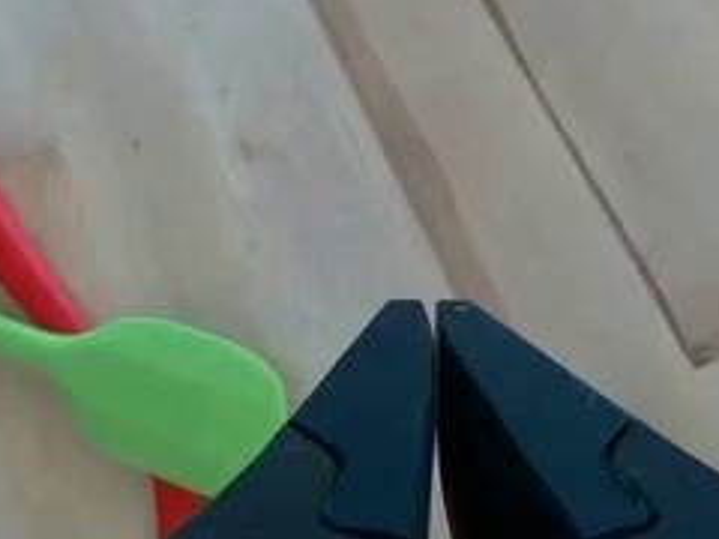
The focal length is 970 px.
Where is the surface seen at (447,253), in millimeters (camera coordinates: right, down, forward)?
(23, -5, 259)

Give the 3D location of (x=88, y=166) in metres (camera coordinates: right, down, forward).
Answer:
(-0.081, -0.031, 0.291)

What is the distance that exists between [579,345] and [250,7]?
0.449 ft

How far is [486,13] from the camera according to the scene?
0.883ft

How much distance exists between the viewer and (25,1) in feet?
1.014

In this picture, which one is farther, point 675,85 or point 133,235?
point 133,235

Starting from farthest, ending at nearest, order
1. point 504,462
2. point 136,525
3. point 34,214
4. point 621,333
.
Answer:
1. point 34,214
2. point 136,525
3. point 621,333
4. point 504,462

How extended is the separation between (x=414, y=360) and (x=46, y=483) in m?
0.213

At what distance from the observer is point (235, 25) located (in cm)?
28.8

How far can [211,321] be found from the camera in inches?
10.71

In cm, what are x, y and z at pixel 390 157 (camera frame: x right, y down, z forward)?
(0.9, -3.1, 26.8)

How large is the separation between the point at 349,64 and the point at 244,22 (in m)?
0.036

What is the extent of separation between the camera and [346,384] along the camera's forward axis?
0.277ft

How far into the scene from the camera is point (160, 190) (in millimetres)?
284

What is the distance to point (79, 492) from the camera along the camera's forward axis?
271mm

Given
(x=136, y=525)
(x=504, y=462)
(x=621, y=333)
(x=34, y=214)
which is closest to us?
(x=504, y=462)

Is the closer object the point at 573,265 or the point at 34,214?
the point at 573,265

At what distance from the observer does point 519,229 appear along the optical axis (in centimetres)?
25.5

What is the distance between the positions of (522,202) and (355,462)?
7.61 inches

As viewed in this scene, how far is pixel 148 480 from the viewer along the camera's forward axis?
0.876 feet

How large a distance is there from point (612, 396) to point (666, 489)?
0.180 metres

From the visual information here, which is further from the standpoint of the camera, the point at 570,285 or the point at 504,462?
the point at 570,285

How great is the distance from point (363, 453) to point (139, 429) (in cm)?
19.9
